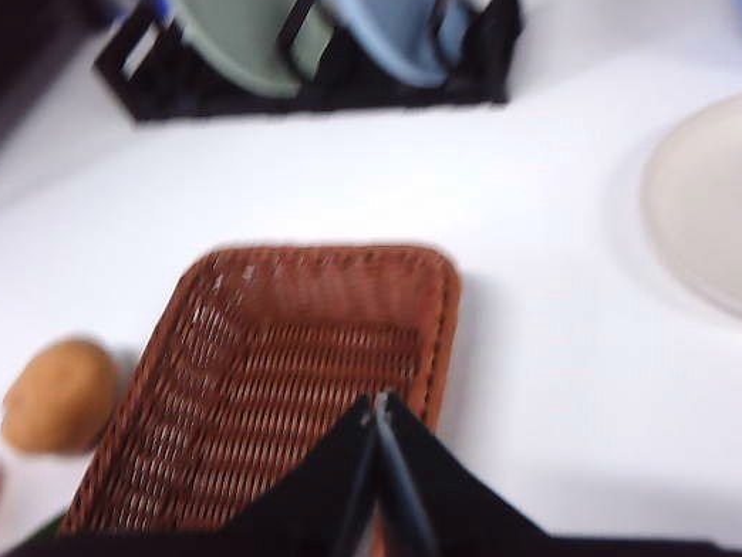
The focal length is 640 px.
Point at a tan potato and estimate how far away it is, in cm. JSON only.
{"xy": [58, 402], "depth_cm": 41.0}
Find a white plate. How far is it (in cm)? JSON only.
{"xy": [731, 195], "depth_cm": 43.0}
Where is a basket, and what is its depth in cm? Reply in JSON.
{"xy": [270, 337], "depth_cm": 45.9}
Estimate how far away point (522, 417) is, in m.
0.385
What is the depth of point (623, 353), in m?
0.391
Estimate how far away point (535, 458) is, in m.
0.368
